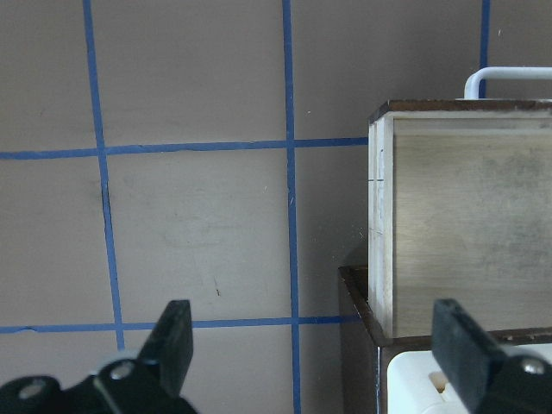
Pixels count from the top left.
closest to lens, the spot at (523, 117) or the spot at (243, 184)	The spot at (523, 117)
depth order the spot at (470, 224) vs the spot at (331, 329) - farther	The spot at (331, 329)
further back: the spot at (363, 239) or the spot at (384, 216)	The spot at (363, 239)
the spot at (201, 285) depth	0.534 m
